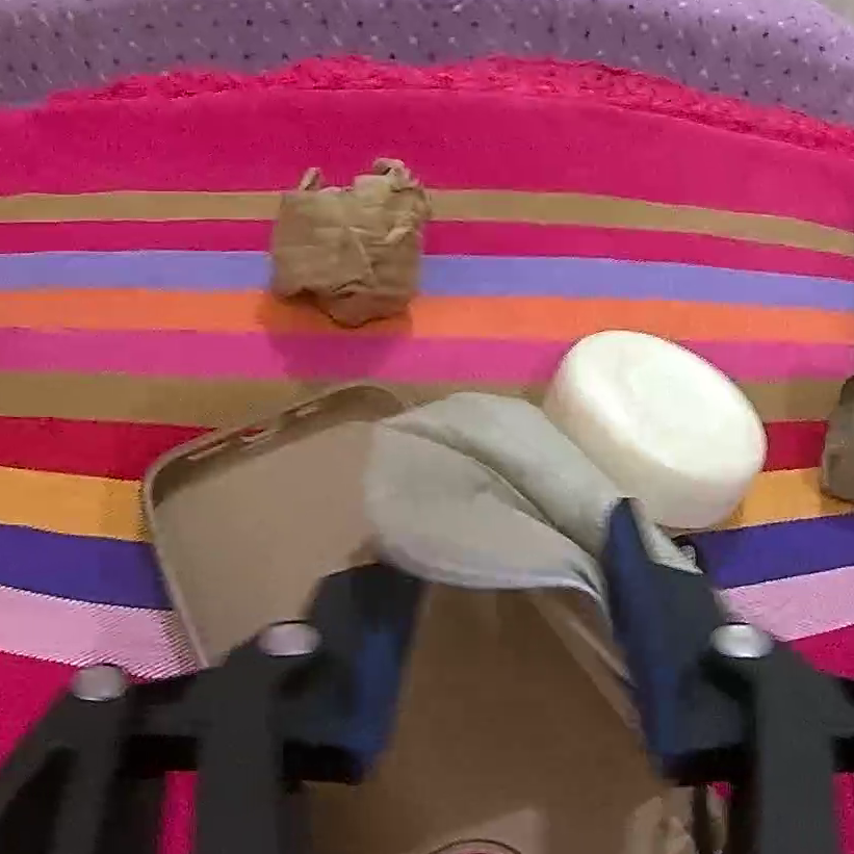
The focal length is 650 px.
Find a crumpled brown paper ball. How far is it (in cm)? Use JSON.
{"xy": [353, 259], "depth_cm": 17.0}
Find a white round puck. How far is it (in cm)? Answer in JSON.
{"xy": [660, 425], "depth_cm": 14.4}
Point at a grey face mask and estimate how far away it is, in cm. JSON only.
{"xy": [483, 503], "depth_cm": 11.4}
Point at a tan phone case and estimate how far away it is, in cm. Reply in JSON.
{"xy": [410, 743], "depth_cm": 11.2}
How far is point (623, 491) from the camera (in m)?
0.14
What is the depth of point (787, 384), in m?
0.20
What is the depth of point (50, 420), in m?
0.15
